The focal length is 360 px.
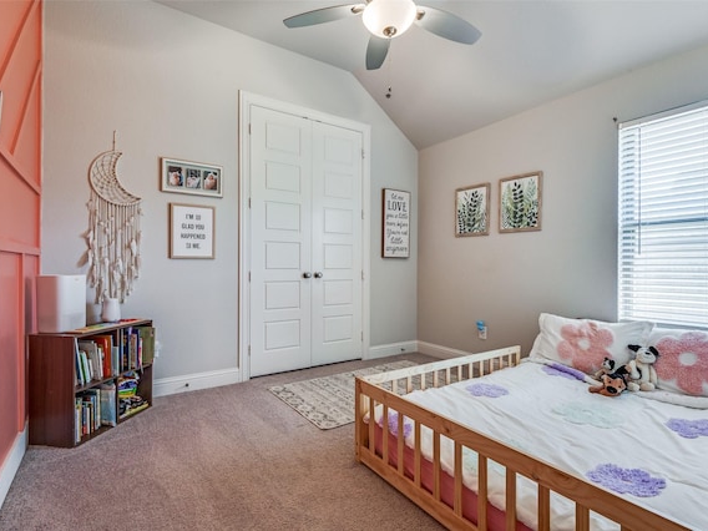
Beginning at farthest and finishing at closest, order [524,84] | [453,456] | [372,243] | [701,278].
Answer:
[372,243], [524,84], [701,278], [453,456]

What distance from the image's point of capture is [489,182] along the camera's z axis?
11.6 feet

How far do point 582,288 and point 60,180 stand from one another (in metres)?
3.95

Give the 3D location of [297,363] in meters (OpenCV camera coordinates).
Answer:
(-0.56, 0.96, 3.54)

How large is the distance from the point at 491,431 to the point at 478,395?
15.9 inches

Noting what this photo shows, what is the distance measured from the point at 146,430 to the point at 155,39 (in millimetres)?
2895

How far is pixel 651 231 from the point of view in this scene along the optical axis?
8.25 ft

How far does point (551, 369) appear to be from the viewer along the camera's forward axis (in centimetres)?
242

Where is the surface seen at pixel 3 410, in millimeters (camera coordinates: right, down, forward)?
(-1590, 658, 1622)

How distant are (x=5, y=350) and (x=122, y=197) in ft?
4.52

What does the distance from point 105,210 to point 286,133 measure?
65.5 inches

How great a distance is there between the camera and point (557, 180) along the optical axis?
3.01 meters

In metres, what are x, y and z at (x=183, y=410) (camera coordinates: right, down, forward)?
(-1.21, 1.03, 2.55)

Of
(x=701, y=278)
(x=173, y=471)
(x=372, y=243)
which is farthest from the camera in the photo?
(x=372, y=243)

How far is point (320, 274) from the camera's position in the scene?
12.1ft

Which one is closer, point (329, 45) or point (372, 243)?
point (329, 45)

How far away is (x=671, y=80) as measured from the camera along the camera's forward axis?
2408mm

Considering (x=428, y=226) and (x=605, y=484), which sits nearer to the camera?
(x=605, y=484)

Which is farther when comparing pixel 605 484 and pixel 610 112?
pixel 610 112

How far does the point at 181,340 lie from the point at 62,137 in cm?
169

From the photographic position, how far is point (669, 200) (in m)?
2.44

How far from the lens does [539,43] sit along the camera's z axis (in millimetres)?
2683

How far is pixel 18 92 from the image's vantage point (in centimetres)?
193
